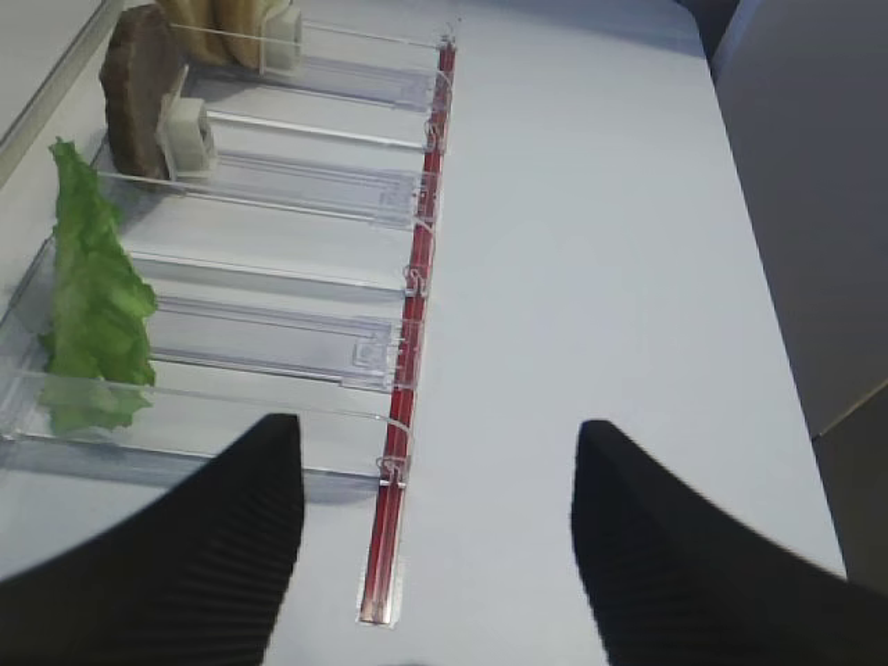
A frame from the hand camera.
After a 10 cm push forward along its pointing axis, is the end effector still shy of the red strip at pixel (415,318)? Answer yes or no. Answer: yes
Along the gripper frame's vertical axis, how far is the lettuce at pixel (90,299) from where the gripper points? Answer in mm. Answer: down 21 mm
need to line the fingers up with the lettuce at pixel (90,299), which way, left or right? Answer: left
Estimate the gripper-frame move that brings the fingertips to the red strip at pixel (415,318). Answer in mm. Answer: left 15 mm, down 64 mm, forward 221 mm
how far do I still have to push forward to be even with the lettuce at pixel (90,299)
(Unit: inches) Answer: about 5.3 in
